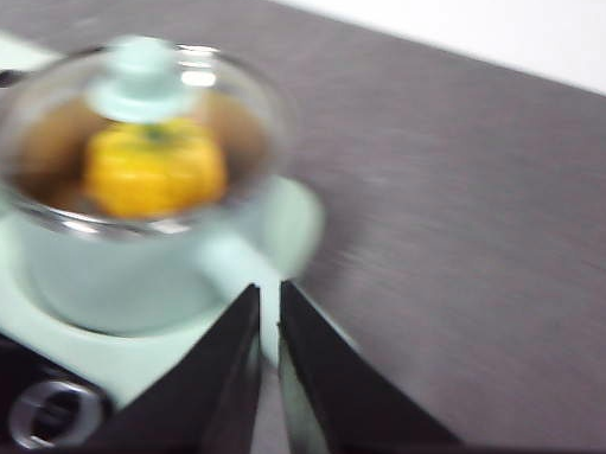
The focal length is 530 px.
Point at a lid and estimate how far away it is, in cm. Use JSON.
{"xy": [138, 135], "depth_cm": 33.2}
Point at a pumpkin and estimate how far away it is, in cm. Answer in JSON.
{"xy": [146, 171], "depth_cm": 31.6}
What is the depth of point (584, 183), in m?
0.505
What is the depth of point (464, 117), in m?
0.570
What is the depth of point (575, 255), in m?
0.436
